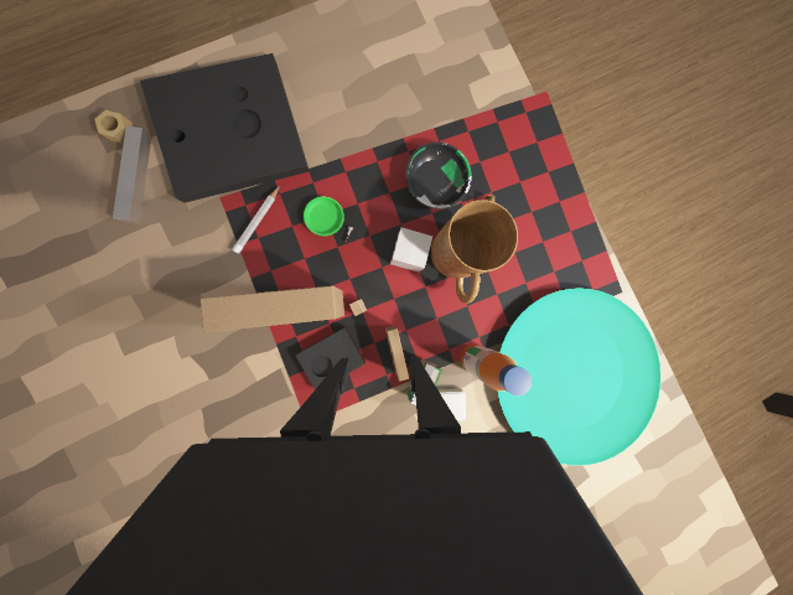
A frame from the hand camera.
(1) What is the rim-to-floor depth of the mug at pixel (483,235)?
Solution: 3.8 inches
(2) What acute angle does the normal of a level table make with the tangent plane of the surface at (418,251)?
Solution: 90°
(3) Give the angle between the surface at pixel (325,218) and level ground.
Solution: 0°
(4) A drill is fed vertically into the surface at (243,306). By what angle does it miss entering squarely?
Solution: 0°
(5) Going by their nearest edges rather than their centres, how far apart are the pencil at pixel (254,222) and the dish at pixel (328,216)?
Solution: 1.8 inches
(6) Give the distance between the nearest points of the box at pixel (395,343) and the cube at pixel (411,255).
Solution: 3.3 inches
